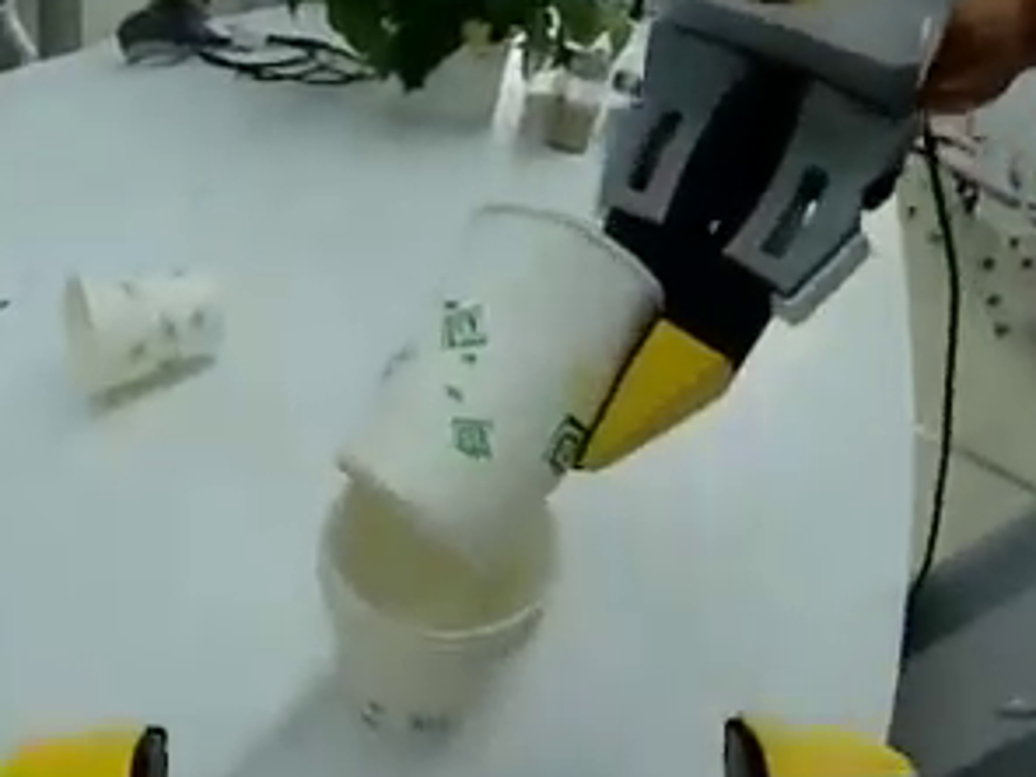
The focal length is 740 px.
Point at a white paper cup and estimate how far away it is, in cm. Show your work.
Position in the image: (484, 407)
Endpoints: (419, 523), (587, 228)
Apparent size = sqrt((587 - 419)**2 + (523 - 228)**2) = 339 px
Physical size ~ 8.6 cm
Depth = focal length * physical size / apparent size = 740 * 8.6 / 339 = 18.8 cm
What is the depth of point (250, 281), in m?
0.517
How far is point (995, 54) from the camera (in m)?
0.174
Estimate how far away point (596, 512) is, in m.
0.385
